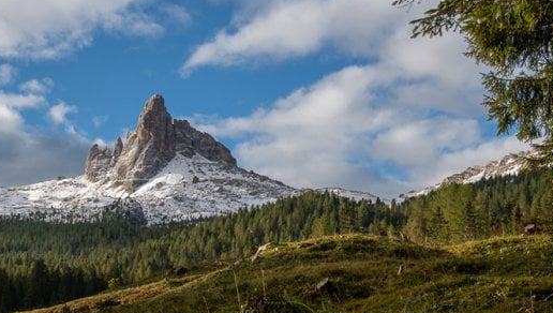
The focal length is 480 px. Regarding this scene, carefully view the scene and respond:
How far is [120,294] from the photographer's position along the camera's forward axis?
65.5 ft

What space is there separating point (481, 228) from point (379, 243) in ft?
167

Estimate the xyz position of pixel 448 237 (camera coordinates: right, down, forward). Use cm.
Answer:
(2551, 1199, 7480)

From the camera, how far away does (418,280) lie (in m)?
12.7

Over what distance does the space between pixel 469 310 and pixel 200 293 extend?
884 centimetres

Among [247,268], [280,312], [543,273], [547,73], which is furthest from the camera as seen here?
[247,268]

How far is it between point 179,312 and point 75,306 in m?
6.31

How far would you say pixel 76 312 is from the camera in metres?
16.3

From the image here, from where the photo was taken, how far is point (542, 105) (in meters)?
15.9

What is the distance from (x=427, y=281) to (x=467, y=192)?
63.2 m

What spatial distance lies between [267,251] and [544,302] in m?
13.9

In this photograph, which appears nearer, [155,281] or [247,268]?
[247,268]

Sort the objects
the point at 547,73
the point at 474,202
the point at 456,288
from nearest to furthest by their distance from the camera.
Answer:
1. the point at 456,288
2. the point at 547,73
3. the point at 474,202

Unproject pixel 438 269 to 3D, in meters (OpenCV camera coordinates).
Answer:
(4.31, 3.00, 13.41)

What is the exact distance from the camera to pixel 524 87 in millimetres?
15807

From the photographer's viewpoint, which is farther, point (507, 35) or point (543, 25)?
point (543, 25)

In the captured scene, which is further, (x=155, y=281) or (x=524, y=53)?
(x=155, y=281)

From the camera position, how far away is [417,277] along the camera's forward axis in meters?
13.0

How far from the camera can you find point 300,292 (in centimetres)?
1339

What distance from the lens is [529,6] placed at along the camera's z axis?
27.1 feet

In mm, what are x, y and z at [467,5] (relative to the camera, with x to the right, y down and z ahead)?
(3204, -2542, 8248)

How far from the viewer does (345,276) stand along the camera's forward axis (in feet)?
46.7

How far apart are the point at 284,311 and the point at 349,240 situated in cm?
1642
